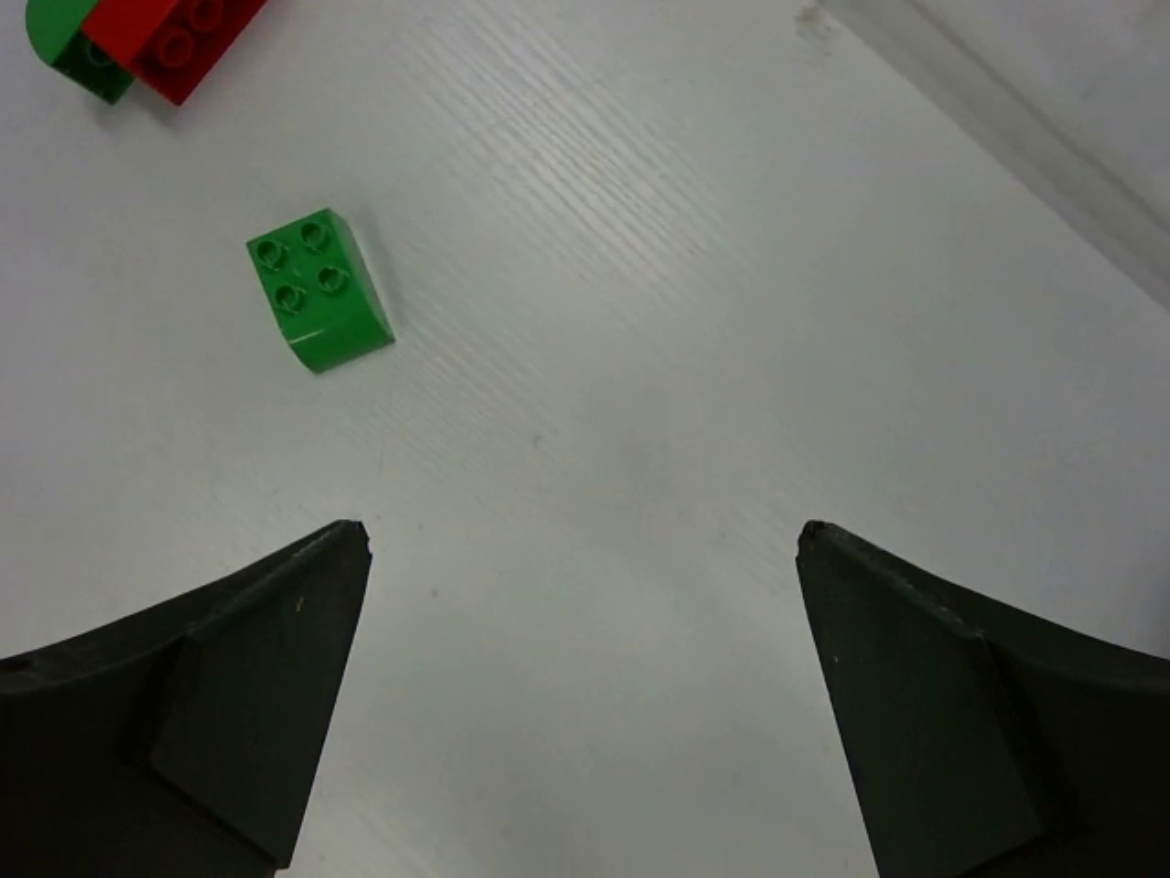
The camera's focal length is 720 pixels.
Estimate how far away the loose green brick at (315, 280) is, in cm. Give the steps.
True size ≈ 4.8 cm
Edges: (292, 224), (349, 359)
Size in pixels = sqrt((349 - 292)^2 + (359 - 224)^2) = 147 px
Depth = focal length * true size / size in pixels = 720 * 4.8 / 147 = 23.5 cm
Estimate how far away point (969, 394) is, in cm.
25.7
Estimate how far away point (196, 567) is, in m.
0.27
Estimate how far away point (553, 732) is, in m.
0.27
